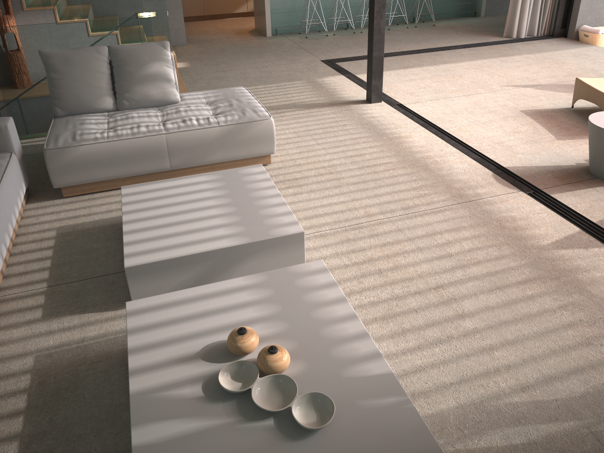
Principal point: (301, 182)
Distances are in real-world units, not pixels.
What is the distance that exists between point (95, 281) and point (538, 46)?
689 centimetres

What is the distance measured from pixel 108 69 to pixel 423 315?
9.82ft

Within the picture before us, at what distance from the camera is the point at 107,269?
113 inches

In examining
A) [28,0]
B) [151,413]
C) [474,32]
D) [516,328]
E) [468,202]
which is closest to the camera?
[151,413]

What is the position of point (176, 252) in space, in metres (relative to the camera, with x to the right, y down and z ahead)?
(-0.62, 0.34, 2.56)

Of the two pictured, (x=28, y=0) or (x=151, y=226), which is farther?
(x=28, y=0)

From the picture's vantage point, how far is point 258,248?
2.66 meters

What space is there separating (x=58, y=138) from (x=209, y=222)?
1.46 meters

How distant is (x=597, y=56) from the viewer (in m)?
6.79

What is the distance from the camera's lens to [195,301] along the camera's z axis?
87.8 inches

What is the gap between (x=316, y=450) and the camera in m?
1.59

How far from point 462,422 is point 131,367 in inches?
48.9

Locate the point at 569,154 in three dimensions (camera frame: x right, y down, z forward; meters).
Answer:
(2.10, -0.22, 4.10)

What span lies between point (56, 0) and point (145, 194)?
4.22 m

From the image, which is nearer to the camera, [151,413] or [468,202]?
[151,413]

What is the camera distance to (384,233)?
10.2 ft

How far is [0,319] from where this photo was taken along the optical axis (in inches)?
99.7

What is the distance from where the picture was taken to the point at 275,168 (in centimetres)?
397

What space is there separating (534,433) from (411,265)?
107cm

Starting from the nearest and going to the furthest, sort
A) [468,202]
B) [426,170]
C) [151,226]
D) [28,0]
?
[151,226] < [468,202] < [426,170] < [28,0]

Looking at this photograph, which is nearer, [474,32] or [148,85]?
[148,85]

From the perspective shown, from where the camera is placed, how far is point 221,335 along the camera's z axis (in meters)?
2.04

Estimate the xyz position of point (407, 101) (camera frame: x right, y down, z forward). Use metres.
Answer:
(1.10, -0.84, 5.40)
